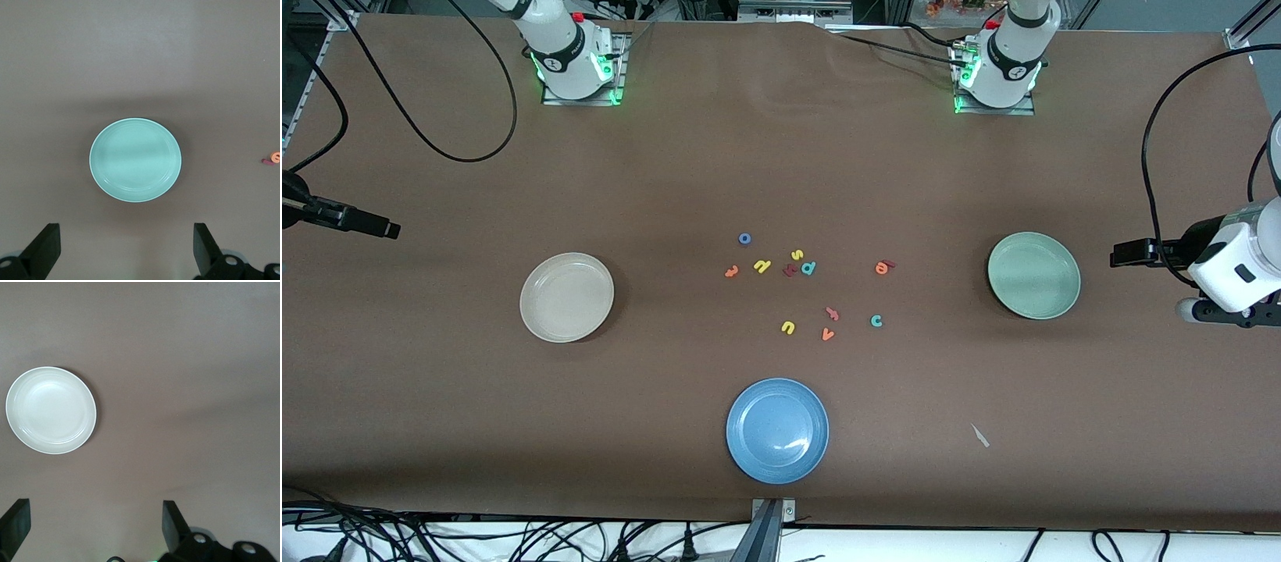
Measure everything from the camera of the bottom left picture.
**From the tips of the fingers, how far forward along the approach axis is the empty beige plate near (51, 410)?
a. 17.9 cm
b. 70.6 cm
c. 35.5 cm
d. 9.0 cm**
c

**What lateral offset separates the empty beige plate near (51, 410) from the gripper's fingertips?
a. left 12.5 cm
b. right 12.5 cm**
a

